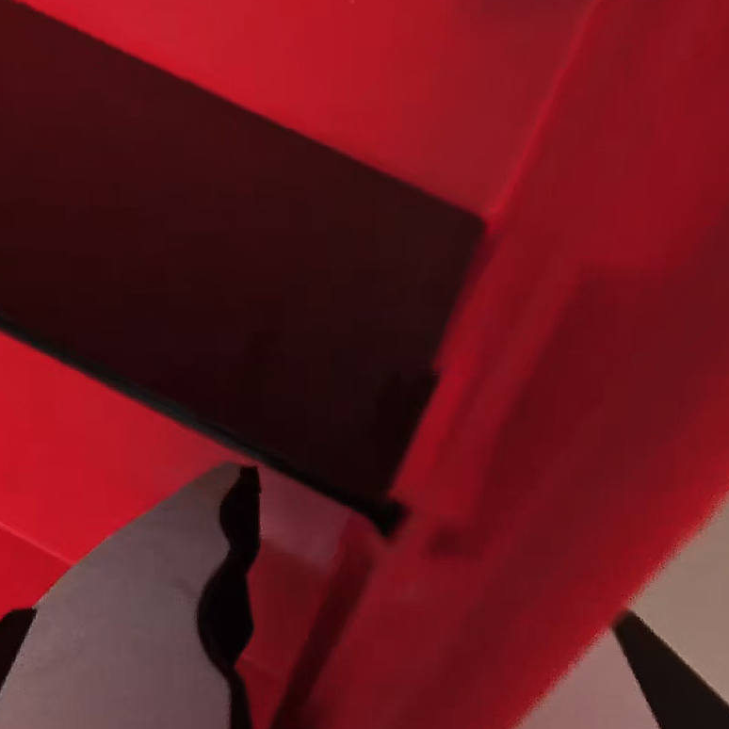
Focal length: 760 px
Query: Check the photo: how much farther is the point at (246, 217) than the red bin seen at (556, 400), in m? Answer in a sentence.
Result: Behind the red bin seen at (556, 400), at a greater camera distance, sits the point at (246, 217), by 0.063 m.
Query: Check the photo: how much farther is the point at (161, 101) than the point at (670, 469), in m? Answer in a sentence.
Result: Behind the point at (670, 469), at a greater camera distance, sits the point at (161, 101), by 0.092 m.
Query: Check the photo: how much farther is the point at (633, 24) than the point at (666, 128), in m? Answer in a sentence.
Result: Behind the point at (666, 128), at a greater camera distance, sits the point at (633, 24), by 0.030 m.
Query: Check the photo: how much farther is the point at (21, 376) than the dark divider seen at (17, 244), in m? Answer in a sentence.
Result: Behind the dark divider seen at (17, 244), at a greater camera distance, sits the point at (21, 376), by 0.085 m.
